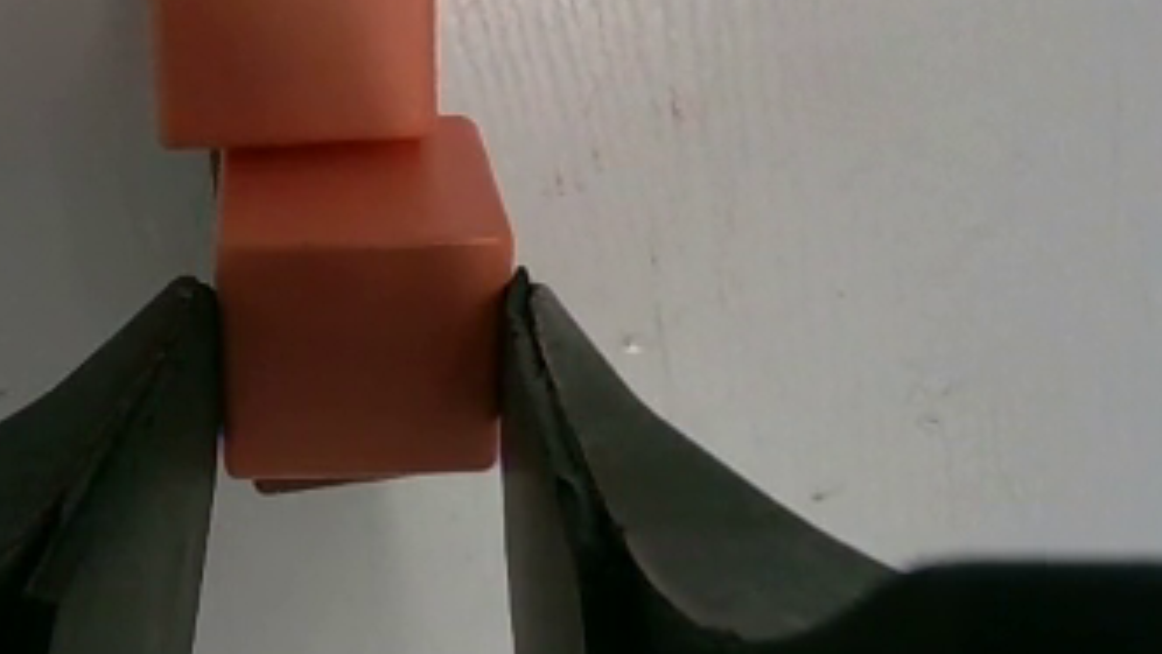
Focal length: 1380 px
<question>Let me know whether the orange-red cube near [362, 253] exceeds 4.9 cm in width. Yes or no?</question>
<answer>no</answer>
